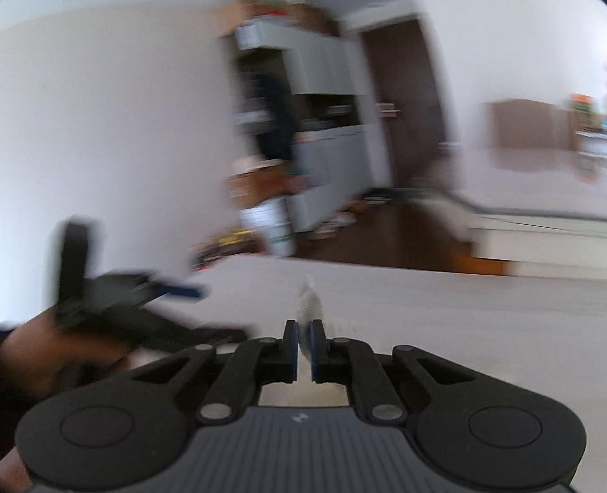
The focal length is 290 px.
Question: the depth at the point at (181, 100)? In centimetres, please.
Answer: 180.3

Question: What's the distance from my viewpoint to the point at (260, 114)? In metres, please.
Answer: 2.220

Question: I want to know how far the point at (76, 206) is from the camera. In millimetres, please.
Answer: 1318

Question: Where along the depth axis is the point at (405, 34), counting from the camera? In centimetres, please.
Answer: 253.0

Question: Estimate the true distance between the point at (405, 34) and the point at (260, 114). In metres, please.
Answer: 2.069

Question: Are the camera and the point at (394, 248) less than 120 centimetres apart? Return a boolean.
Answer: False

